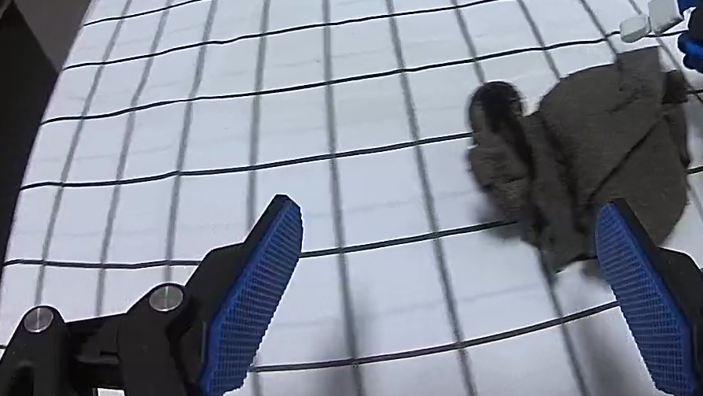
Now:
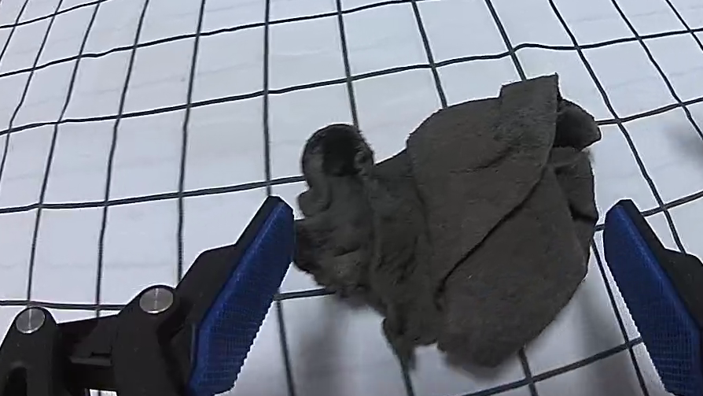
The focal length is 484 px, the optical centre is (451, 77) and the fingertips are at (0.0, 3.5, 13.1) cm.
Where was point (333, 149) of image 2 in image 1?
[489, 104]
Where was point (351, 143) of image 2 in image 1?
[505, 97]
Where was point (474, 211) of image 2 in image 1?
[610, 144]
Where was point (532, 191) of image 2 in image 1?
[650, 130]
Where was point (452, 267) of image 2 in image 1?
[597, 185]
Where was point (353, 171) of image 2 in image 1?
[508, 119]
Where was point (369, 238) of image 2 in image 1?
[529, 168]
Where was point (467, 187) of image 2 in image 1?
[603, 126]
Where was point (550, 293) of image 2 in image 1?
[669, 208]
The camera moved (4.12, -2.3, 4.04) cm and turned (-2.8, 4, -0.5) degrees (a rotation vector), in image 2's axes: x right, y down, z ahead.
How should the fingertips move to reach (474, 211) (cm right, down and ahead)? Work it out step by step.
In image 1: (610, 144)
Lens distortion: too large to triangulate
Depth: about 13.7 cm
Right of the camera = (x - centre x) * depth / focal length = (474 - 451) * 13.7 / 484 = 0.7 cm
Down from the camera = (y - centre y) * depth / focal length = (211 - 77) * 13.7 / 484 = 3.8 cm
From the fingertips = (right, down, depth) - fingertips = (0.7, 3.8, 13.7) - (0.0, 3.5, 13.1) = (0.7, 0.3, 0.6) cm
Between the fingers? maybe
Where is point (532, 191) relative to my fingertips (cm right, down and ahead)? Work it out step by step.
In image 1: (650, 130)
Lens distortion: small
With the camera's turn undone = (650, 130) rotated by (2.8, -4, 0.5) degrees = (610, 107)
Parallax in y = 107 - 191 = -84 px
Pixels from centre = 107 - 77 = 30 px
Depth = (focal length * move down - pixels from centre * move ahead) / parallax = (484 * (-2.3) - 30 * 4.04) / (-84) = (-1113.2 - 121.2) / (-84) = -1234.4 / (-84) = 14.7 cm
Right of the camera: about 2.5 cm
Down from the camera: about 3.6 cm
From the fingertips = (right, down, depth) - fingertips = (2.5, 3.6, 14.7) - (0.0, 3.5, 13.1) = (2.5, 0.1, 1.6) cm
Between the fingers? maybe
